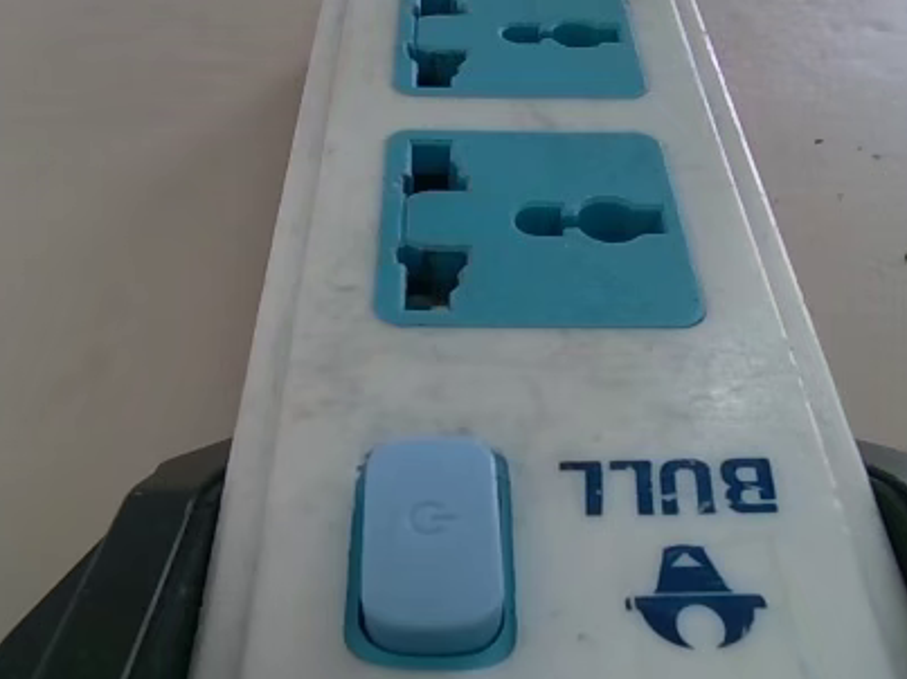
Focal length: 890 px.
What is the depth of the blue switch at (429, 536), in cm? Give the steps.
Actual span ≈ 1.9 cm
Endpoints: (429, 439), (429, 668)
Span in pixels = 668 - 439 = 229 px
Distance = focal length × actual span / span in pixels = 890 × 1.9 / 229 = 7.4 cm
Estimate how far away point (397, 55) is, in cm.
12.1
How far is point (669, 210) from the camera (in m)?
0.098
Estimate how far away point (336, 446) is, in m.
0.078
